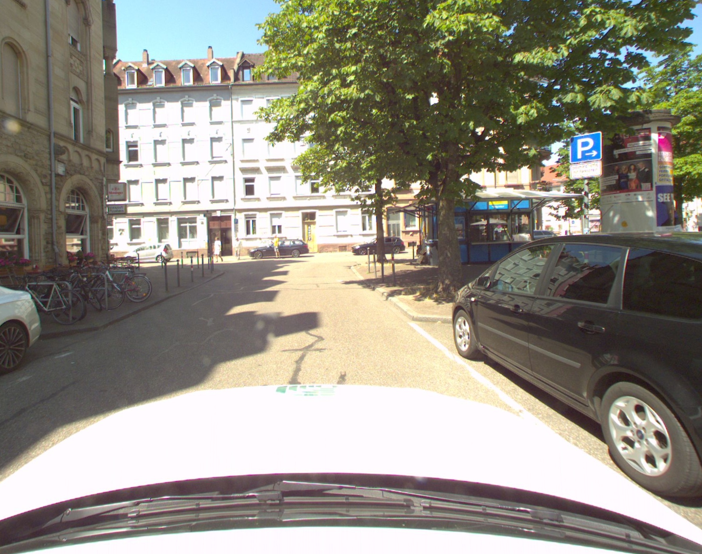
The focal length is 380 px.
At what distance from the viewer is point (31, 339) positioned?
506 cm

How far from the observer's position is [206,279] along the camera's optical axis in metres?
15.4

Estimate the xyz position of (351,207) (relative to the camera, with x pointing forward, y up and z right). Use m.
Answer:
(35.10, 6.32, -0.04)

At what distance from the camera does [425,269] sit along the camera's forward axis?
15.6 metres

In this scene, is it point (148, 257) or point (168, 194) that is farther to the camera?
point (168, 194)

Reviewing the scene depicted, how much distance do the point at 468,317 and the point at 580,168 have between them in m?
3.41

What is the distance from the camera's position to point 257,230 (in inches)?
1355

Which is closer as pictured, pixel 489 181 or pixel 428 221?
pixel 428 221

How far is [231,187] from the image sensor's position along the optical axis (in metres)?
33.6

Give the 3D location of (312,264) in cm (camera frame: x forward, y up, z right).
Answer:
(2128, 69, -221)

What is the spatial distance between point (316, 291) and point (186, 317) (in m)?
4.18

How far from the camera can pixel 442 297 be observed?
9.01m

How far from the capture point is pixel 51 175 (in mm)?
11497

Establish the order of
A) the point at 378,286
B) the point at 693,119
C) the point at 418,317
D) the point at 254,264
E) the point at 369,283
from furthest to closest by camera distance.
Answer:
1. the point at 254,264
2. the point at 693,119
3. the point at 369,283
4. the point at 378,286
5. the point at 418,317

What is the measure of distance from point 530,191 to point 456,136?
10866 millimetres

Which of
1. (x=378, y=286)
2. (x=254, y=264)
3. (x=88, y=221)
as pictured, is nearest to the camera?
(x=378, y=286)

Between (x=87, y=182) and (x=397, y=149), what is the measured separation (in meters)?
12.2

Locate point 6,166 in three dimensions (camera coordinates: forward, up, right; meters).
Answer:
(9.66, 3.12, -9.96)

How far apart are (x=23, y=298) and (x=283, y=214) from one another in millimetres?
30026

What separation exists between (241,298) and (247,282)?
3848 mm

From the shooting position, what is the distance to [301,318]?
294 inches

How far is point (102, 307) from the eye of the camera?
27.2ft
